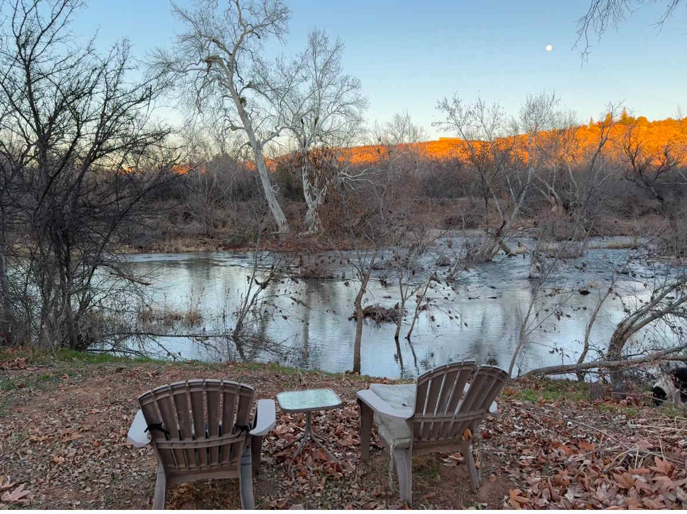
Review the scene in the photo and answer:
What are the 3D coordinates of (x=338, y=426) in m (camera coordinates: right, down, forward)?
(-0.05, 1.61, 4.66)

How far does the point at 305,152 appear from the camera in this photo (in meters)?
25.7

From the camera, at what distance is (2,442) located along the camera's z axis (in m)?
4.39

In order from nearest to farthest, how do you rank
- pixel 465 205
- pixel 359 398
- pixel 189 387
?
pixel 189 387
pixel 359 398
pixel 465 205

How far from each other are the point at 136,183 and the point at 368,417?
716 cm

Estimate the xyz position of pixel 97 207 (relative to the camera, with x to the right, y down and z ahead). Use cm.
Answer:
(-441, -88, 878)

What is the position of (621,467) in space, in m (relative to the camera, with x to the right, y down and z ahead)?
(1.95, 1.47, 3.43)

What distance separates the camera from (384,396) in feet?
12.8

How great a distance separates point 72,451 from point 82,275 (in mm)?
5604

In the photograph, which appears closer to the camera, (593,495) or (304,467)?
(593,495)

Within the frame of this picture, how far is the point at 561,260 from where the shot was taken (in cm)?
1753

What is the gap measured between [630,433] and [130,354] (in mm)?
9197

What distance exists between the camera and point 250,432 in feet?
10.3

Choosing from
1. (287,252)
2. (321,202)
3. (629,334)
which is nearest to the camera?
(629,334)

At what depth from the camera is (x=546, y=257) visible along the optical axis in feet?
54.6

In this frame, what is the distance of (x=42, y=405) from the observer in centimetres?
547

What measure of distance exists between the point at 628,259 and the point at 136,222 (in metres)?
10.9

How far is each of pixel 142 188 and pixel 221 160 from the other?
987 inches

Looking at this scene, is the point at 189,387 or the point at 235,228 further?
the point at 235,228

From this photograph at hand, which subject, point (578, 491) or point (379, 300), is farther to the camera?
point (379, 300)

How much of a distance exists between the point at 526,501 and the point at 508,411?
6.60 ft

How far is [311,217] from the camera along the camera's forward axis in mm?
21203

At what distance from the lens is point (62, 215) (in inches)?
329
